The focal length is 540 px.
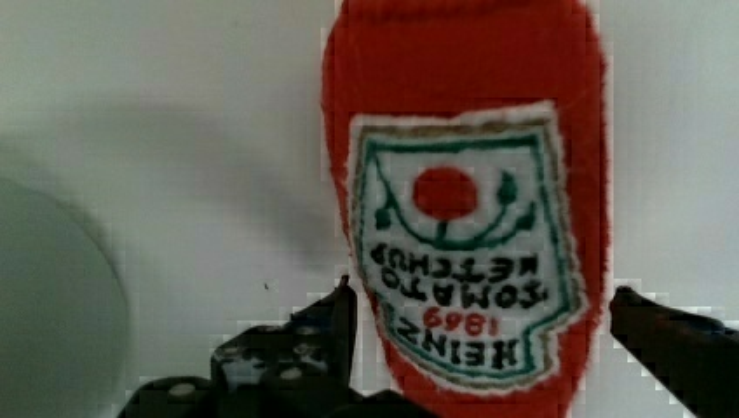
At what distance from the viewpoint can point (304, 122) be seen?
7.60 inches

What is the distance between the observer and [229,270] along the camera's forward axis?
0.197 m

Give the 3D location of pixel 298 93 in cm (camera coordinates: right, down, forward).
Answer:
(-2.8, -4.0, 19.3)

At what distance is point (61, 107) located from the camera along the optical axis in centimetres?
19.2

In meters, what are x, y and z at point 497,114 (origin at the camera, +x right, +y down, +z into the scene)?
(0.028, -0.021, 0.126)

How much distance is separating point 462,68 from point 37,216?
0.532ft

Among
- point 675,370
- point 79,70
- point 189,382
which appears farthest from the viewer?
point 79,70

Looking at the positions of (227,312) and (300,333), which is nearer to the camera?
(300,333)

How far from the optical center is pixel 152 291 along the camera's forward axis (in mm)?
198

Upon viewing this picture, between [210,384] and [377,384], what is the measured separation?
114 mm

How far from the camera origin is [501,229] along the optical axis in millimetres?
134

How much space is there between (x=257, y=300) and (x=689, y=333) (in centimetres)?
13.8

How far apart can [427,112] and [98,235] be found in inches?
5.35

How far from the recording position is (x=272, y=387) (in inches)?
3.91

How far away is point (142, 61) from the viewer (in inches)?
7.54

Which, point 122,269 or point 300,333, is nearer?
point 300,333

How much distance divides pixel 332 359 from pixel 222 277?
0.318 ft

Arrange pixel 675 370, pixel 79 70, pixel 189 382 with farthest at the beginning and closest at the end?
pixel 79 70 > pixel 675 370 > pixel 189 382

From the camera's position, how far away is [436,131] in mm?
130

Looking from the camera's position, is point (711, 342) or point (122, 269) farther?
point (122, 269)

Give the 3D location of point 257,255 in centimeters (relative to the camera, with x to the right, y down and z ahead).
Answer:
(-4.4, 1.9, 19.7)

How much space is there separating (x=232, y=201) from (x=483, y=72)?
0.354ft

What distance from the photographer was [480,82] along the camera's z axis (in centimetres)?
12.6
